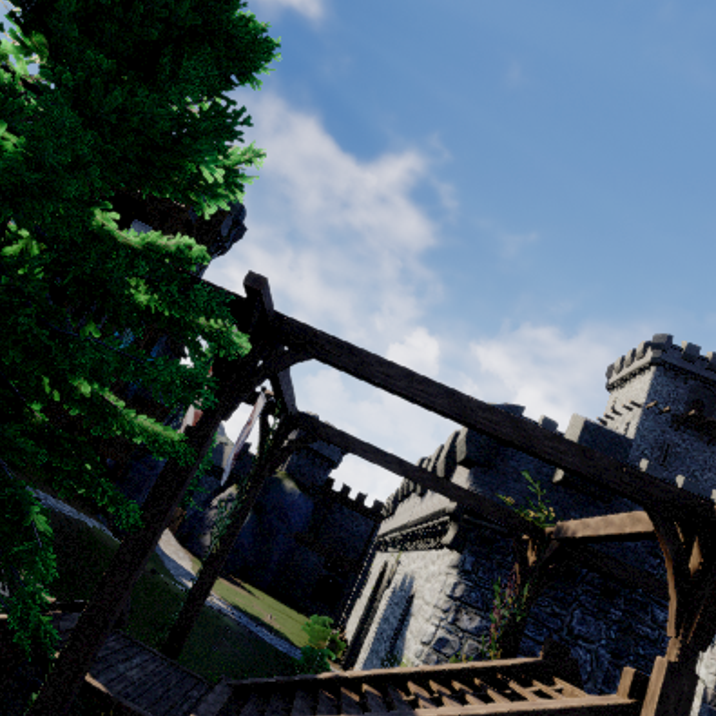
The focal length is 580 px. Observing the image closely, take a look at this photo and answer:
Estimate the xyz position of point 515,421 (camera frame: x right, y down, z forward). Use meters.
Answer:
(1.96, 0.80, 7.55)

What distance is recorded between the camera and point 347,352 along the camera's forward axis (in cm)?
773

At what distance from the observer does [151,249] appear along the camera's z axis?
647cm

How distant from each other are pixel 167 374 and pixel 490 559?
15.2m

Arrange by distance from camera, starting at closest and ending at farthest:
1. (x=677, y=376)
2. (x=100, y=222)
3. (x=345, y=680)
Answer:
1. (x=100, y=222)
2. (x=345, y=680)
3. (x=677, y=376)

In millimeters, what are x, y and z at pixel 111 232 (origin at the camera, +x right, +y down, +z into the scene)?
(-2618, -1319, 5909)

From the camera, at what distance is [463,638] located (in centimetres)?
1639

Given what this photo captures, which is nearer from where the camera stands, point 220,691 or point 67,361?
point 67,361

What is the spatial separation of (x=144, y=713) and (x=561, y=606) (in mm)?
11645

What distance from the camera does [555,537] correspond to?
1174cm

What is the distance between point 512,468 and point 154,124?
610 inches

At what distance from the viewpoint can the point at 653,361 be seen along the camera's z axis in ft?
200

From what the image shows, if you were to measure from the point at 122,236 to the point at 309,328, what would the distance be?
8.94 ft

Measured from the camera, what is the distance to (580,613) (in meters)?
15.7

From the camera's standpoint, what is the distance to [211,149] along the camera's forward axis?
457cm

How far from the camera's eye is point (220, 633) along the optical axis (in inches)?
974

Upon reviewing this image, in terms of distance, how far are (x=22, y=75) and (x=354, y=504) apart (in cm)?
6277

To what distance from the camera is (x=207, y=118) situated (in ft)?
14.4

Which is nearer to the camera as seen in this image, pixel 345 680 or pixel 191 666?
pixel 345 680

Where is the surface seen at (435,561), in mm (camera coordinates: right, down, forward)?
(2622, 7065, 20564)

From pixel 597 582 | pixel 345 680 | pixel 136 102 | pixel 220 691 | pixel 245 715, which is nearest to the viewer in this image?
pixel 136 102

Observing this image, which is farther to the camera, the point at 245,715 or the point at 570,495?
the point at 570,495

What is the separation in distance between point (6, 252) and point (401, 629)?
20.0 meters
